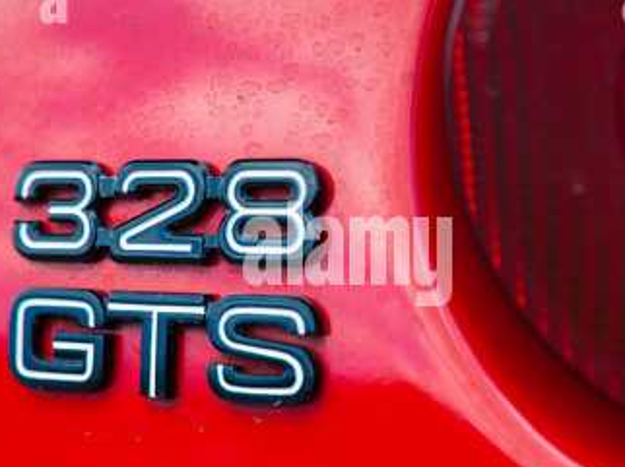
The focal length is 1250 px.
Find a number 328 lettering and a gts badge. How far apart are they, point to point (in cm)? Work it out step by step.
Number 328 lettering: at (173, 212), depth: about 30.4 cm
Gts badge: at (167, 247), depth: about 30.4 cm
Gap in the image plane: about 0.9 cm
Depth gap = 30.4 - 30.4 = 0.0 cm
Total distance = sqrt(gap in the image plane^2 + depth gap^2) = sqrt(0.9^2 + 0.0^2) = 0.9 cm
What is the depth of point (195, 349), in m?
0.306
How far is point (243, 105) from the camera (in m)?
0.304
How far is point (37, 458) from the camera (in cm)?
32.3
